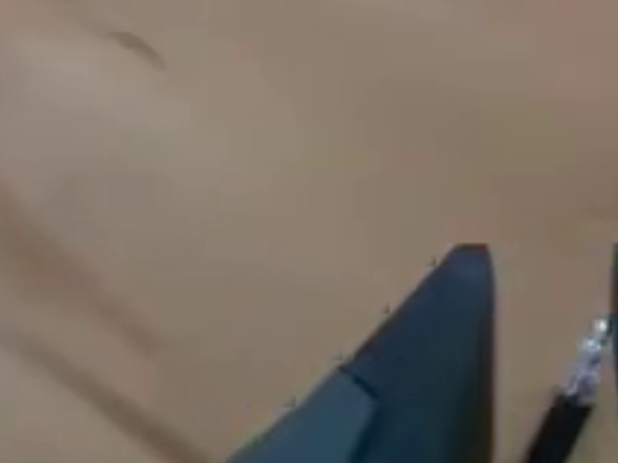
**Question:** Distance from pixel (209, 186) to the thin brush at pixel (552, 452)?
**Answer:** 0.073 meters

**Question:** Depth reading at pixel (209, 186)?
**Answer:** 0.171 meters

**Question:** distance from camera to the thin brush at pixel (552, 452)?
**Answer:** 0.146 meters

